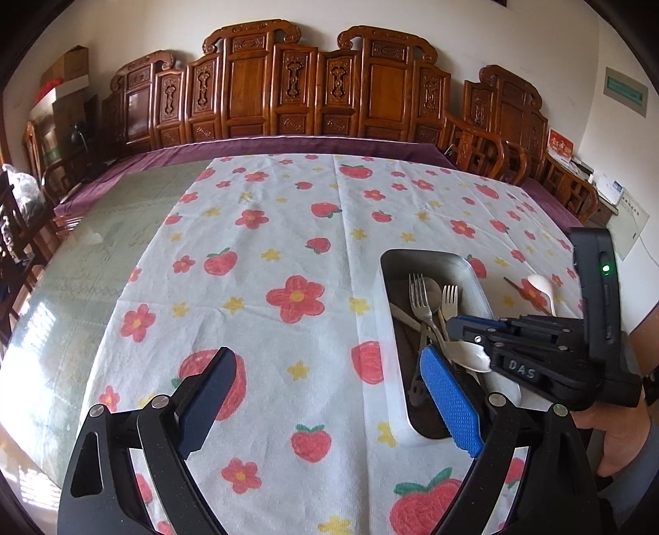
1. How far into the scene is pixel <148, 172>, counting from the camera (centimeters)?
Around 57.1 centimeters.
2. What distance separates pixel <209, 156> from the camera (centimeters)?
Around 90.0 centimeters.
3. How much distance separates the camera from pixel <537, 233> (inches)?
Around 18.6 inches.
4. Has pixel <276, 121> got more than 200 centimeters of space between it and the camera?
No.
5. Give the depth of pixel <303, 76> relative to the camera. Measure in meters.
Around 0.947 meters.
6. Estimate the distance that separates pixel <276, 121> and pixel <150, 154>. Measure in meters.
Around 0.739 meters.
